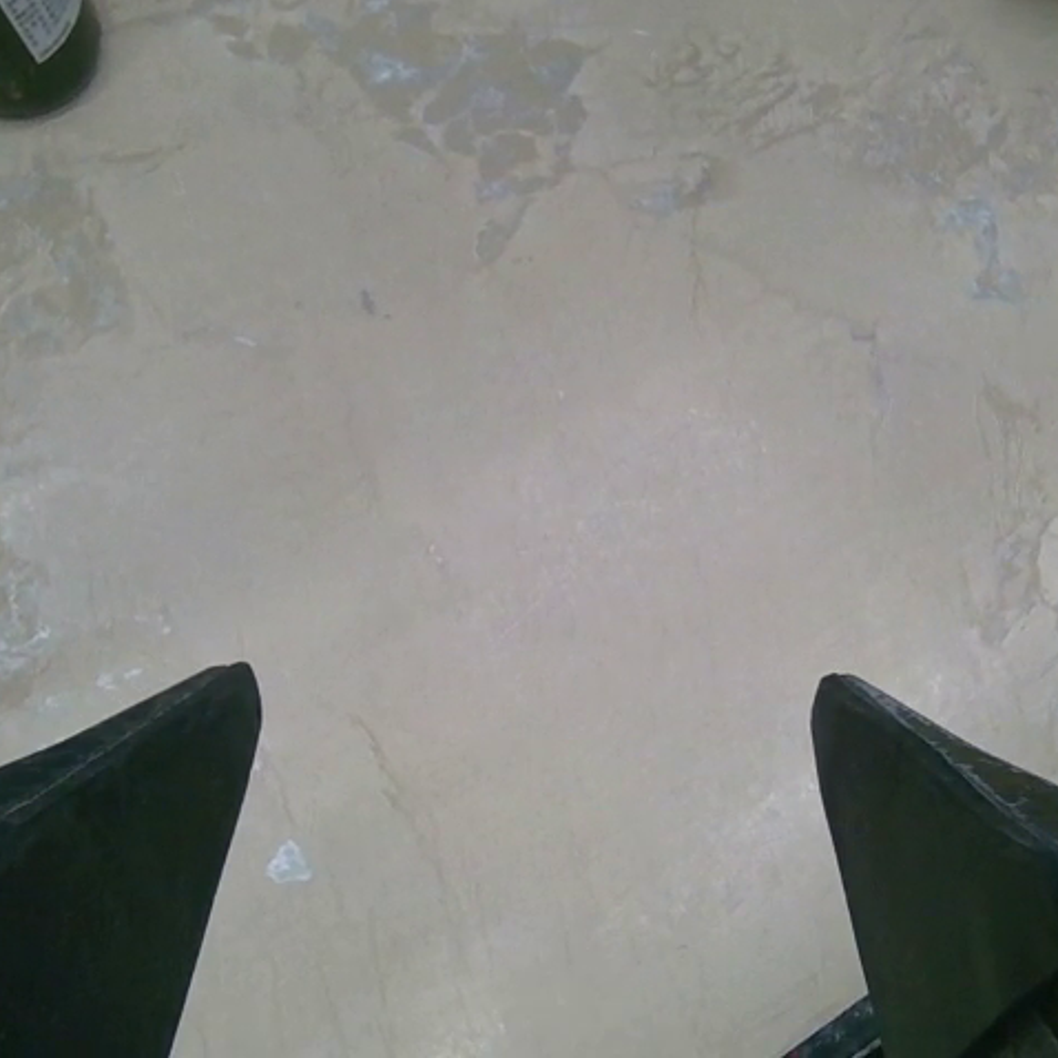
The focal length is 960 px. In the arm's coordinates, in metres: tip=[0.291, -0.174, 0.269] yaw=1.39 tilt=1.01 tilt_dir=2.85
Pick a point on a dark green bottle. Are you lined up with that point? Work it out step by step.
Dark green bottle: pixel (5, 49)
Spot straight below the gripper: (454, 687)
Error right in the image ≈ -0.173 m
Error up in the image ≈ 0.231 m
Image right, in the arm's axes = (cos(yaw), sin(yaw)) = (cos(1.39), sin(1.39)) = (0.180, 0.984)
Image up, in the arm's axes = (-sin(yaw), cos(yaw)) = (-0.984, 0.180)
Move = error right * image right + error up * image up = -0.173 * (0.180, 0.984) + 0.231 * (-0.984, 0.180) = (-0.258, -0.129) m
Goal = tip + move = (0.291, -0.174) + (-0.258, -0.129) = (0.033, -0.303) m
Length of the move = sqrt((-0.258)^2 + (-0.129)^2) = 0.288 m
Lined up (within 0.02 m)? 0.288 >= 0.02, so no
